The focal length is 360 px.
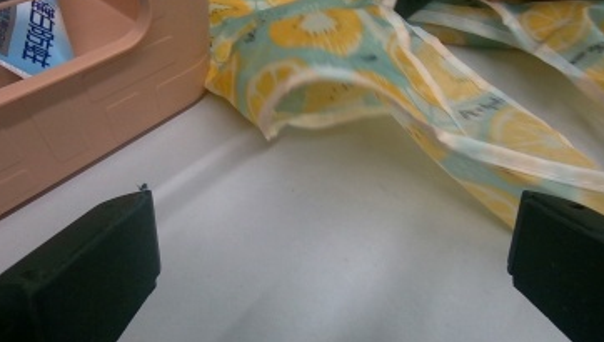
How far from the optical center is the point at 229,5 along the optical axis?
247 mm

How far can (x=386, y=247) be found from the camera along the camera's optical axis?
0.153 meters

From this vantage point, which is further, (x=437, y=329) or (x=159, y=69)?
(x=159, y=69)

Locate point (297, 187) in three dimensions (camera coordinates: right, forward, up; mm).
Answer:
(-2, 169, -8)

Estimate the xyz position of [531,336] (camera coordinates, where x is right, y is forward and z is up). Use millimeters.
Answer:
(87, 135, -63)

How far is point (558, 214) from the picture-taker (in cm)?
7.4

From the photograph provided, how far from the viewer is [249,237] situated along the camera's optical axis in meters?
0.150

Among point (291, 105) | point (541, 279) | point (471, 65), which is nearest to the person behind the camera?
point (541, 279)

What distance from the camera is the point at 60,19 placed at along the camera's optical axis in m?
0.187

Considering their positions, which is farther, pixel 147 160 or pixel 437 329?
pixel 147 160

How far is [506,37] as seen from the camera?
0.794ft

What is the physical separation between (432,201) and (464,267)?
0.111ft

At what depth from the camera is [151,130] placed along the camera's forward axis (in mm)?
181

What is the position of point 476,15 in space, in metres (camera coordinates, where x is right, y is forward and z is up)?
(0.119, 0.248, 0.106)

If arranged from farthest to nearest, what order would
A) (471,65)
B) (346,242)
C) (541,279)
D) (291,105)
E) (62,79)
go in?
(471,65), (291,105), (346,242), (62,79), (541,279)

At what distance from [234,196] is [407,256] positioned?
7.9 cm

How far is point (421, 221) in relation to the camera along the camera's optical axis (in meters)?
0.163

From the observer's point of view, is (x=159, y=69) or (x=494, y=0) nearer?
(x=159, y=69)

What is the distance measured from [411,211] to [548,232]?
0.298 feet

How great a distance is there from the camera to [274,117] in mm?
172

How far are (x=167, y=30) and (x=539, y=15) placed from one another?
0.759ft

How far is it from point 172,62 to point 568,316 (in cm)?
16.4

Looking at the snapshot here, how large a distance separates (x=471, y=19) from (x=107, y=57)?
0.227 meters
